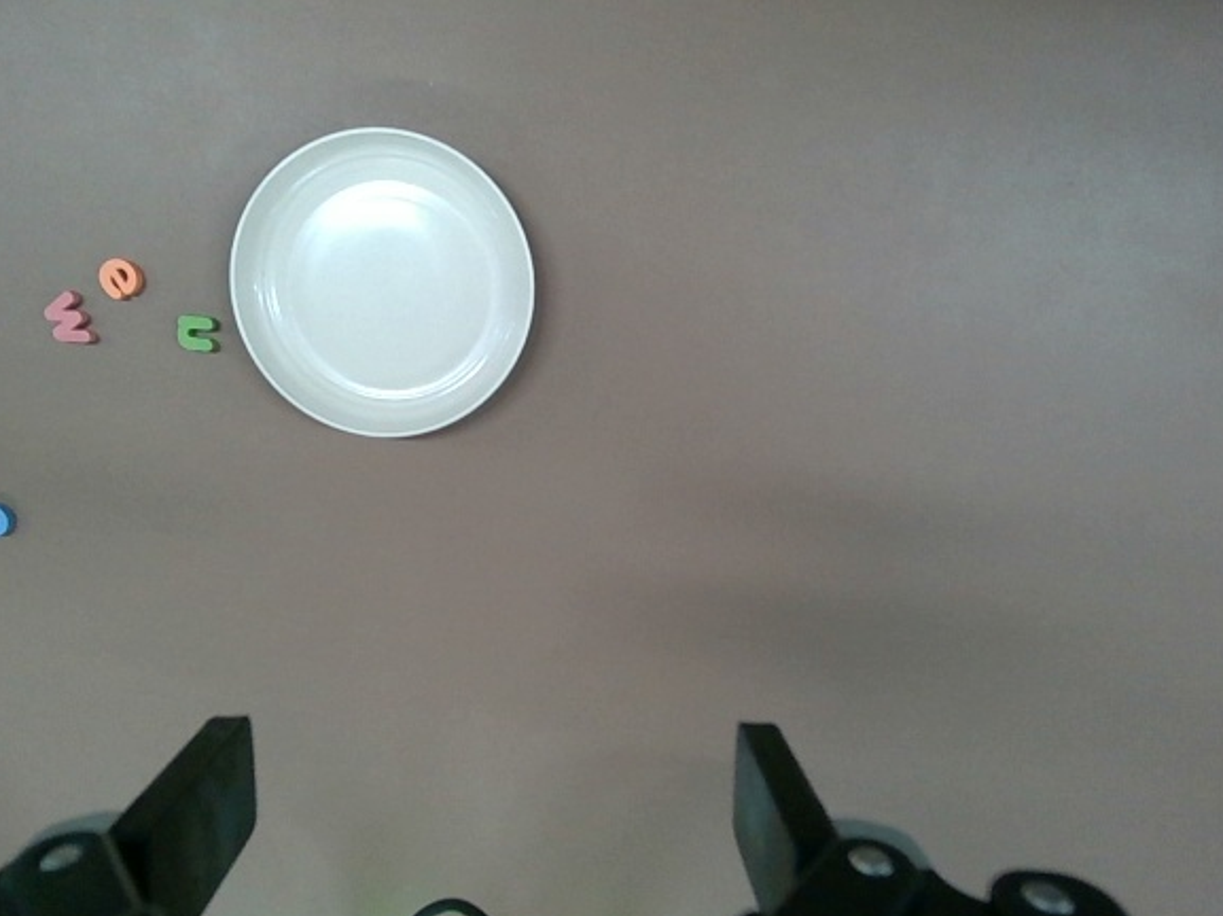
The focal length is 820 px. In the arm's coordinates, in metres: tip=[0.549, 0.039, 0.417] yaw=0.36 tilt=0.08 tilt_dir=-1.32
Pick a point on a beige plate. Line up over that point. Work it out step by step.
Beige plate: pixel (382, 285)
Where the gripper would land: (539, 413)
Error right in the picture ≈ -0.105 m
Error up in the picture ≈ 0.091 m
Picture right, in the arm's axes = (cos(yaw), sin(yaw)) = (cos(0.36), sin(0.36)) = (0.936, 0.352)
Picture up, in the arm's axes = (-sin(yaw), cos(yaw)) = (-0.352, 0.936)
Move = error right · picture right + error up · picture up = -0.105 · (0.936, 0.352) + 0.091 · (-0.352, 0.936) = (-0.130, 0.048) m
Target = tip + move = (0.549, 0.039) + (-0.130, 0.048) = (0.419, 0.087) m
Distance to move = √((-0.130)² + 0.048²) = 0.139 m
Lined up already (within 0.02 m)? 0.139 ≥ 0.02, so no
